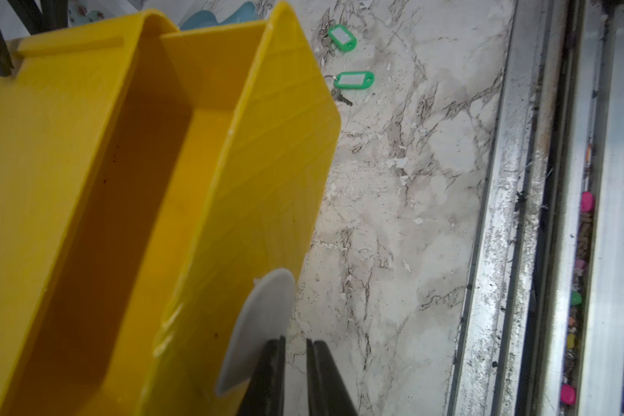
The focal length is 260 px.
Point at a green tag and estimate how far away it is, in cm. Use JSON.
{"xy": [354, 79], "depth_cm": 30.9}
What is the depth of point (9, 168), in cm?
13.2
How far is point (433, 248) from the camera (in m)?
0.239
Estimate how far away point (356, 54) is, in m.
0.318
